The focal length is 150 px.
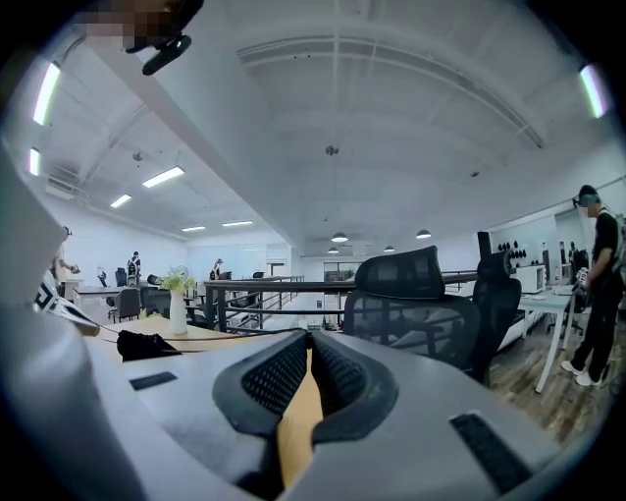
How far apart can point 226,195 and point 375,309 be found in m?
4.463

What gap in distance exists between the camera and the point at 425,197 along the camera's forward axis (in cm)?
372.5

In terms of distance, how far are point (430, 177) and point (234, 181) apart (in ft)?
13.873

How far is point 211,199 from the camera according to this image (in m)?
3.703

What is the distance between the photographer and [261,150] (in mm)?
1939

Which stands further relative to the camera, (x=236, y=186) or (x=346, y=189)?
(x=346, y=189)

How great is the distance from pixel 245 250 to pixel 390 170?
5.012m

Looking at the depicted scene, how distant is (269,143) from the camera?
7.068 feet

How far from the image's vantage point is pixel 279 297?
3.390 m

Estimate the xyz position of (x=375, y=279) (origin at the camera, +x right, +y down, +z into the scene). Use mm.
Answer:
(241, 111, 541)

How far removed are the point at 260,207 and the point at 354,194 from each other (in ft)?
8.992

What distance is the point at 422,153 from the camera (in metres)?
2.362

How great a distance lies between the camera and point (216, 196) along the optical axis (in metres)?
3.606

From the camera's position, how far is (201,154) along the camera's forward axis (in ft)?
3.407

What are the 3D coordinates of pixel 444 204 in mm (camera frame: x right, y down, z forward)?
(4206, -1498, 3726)

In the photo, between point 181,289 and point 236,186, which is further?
point 236,186

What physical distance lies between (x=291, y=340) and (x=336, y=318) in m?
7.687

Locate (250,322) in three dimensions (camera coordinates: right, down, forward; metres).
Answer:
(-0.994, 1.143, 2.104)

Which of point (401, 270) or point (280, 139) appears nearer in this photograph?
point (401, 270)

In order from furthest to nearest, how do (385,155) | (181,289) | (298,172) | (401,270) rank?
(298,172), (385,155), (181,289), (401,270)

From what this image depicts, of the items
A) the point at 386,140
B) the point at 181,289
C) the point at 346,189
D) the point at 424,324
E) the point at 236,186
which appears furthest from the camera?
the point at 346,189

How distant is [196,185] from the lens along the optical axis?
298.6 centimetres

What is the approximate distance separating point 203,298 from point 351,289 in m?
2.881
